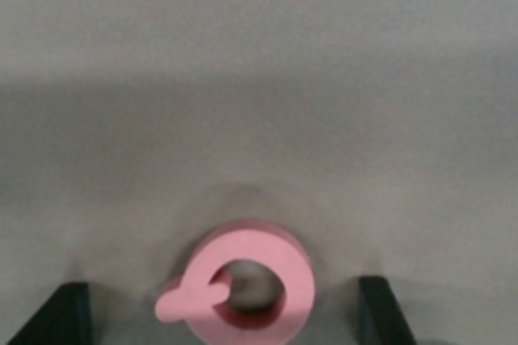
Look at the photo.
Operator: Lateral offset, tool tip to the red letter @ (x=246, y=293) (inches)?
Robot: right: 0.3 inches
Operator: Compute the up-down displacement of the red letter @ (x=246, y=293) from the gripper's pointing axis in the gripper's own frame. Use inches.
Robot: up: 0.3 inches
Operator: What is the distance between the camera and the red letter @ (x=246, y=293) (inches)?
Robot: 5.9 inches
